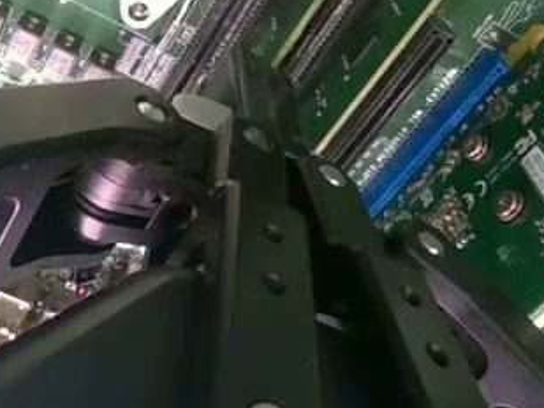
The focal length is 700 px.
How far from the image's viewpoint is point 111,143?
4.19 inches

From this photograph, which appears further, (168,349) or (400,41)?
(400,41)

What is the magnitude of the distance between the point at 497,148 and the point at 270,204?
8.6cm

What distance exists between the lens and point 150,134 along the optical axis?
11.5 cm

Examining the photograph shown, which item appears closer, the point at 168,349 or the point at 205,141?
the point at 168,349

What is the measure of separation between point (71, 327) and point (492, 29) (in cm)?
14.6

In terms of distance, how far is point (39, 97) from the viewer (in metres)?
0.101

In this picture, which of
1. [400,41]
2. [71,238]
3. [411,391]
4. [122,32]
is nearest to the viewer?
[411,391]

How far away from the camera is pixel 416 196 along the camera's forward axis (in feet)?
0.634

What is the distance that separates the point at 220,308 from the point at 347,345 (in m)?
0.025

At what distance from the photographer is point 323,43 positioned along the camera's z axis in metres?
0.180

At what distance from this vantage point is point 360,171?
0.688 feet

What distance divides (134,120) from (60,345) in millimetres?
51

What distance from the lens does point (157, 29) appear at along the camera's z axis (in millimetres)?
177

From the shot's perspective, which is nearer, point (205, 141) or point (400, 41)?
point (205, 141)

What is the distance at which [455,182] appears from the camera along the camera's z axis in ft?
0.592

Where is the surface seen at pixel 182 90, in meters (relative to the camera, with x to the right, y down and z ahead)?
(-0.025, -0.031, 0.188)

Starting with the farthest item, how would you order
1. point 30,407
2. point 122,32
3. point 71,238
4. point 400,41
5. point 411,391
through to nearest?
point 122,32 → point 400,41 → point 71,238 → point 411,391 → point 30,407

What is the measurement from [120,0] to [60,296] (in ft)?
0.333

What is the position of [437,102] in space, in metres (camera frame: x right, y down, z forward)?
(0.045, -0.028, 0.195)

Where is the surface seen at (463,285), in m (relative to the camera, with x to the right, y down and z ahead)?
(0.031, 0.013, 0.121)

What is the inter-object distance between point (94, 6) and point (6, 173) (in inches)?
3.77

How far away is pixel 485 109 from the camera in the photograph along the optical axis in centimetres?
18.1
